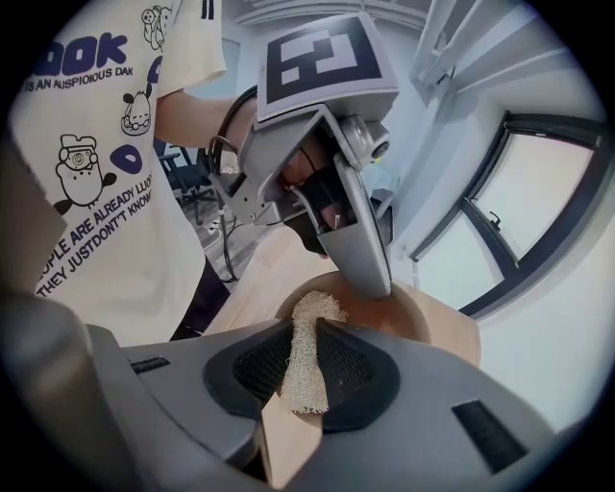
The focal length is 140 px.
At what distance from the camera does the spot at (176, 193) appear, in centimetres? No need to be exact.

The camera is separated from the spot at (176, 193) by 186 cm.

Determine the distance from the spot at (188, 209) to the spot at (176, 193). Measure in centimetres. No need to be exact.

Straight-line distance, the spot at (188, 209) to the spot at (176, 193): 52 cm.

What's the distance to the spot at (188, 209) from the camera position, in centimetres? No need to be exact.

The camera is separated from the spot at (188, 209) by 179 cm.

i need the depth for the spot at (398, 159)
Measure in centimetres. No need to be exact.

Measured from the camera, the spot at (398, 159) is 165 cm away.

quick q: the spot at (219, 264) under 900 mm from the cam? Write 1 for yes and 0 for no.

0

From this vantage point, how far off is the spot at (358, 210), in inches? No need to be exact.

The spot at (358, 210) is at a depth of 4 in.

